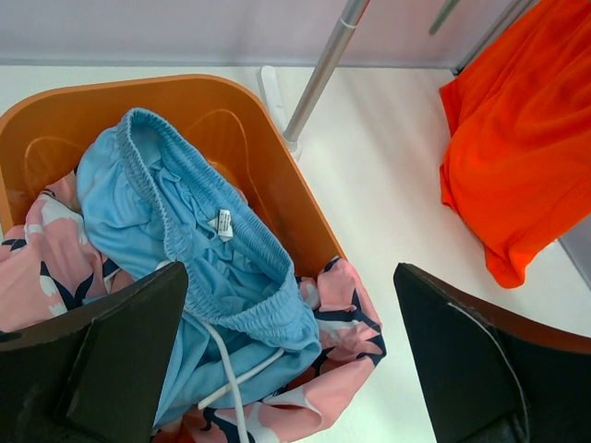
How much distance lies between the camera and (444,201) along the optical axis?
679mm

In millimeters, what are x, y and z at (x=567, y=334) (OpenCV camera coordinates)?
(59, 24, 78)

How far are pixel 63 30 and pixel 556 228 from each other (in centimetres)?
80.8

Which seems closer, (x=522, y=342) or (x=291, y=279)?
(x=522, y=342)

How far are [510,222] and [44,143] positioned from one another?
661 mm

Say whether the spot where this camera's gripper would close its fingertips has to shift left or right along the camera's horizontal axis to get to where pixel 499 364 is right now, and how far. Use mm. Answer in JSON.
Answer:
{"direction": "right", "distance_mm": 45}

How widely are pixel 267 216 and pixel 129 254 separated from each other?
18.8 centimetres

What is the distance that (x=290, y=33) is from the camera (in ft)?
2.263

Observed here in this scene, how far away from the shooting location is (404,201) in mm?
654

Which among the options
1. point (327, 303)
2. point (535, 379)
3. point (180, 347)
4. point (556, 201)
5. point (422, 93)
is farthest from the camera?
point (422, 93)

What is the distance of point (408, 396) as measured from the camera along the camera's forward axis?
49.4 cm

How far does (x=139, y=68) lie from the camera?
0.620 metres

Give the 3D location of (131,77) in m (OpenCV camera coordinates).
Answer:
(-0.280, -0.249, 0.604)

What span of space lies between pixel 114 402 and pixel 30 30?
0.660 m

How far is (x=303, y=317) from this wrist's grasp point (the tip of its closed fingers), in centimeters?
20.8

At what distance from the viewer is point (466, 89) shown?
0.766 meters

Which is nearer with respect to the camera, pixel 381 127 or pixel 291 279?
pixel 291 279

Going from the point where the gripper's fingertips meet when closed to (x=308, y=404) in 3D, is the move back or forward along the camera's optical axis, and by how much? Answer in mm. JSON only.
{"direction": "forward", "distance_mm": 139}

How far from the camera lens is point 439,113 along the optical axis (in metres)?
0.809

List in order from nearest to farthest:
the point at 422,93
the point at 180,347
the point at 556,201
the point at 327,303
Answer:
the point at 180,347, the point at 327,303, the point at 556,201, the point at 422,93

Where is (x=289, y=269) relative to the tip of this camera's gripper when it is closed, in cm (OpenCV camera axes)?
(-0.5, 2.3, 19.3)

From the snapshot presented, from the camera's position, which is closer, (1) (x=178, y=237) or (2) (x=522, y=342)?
(2) (x=522, y=342)

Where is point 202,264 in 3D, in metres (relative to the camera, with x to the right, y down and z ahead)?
(-0.102, 0.043, 0.389)

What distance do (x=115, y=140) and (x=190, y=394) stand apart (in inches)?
10.16

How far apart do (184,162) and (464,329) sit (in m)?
0.359

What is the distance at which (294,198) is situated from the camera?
420mm

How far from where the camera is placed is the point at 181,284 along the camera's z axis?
14.2 centimetres
